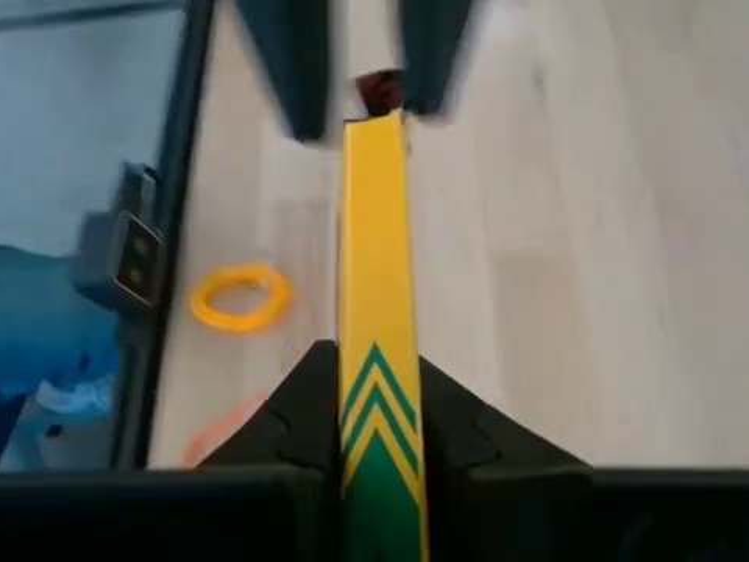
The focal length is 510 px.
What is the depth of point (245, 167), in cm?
34.3
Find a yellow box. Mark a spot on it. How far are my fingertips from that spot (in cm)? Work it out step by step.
Where the fingertips would meet: at (365, 365), depth ≈ 10.9 cm
Yellow box: at (379, 422), depth ≈ 6.4 cm
Ahead = object depth - fingertip depth = 6.4 - 10.9 = -4.5 cm
Right of the fingertips ≈ -0.2 cm
Down from the fingertips ≈ 0.0 cm
Distance = √(ahead² + right² + down²) = √((-4.5)² + (-0.2)² + 0.0²) = 4.5 cm
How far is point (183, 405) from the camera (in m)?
0.29
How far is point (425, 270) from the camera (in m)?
0.29
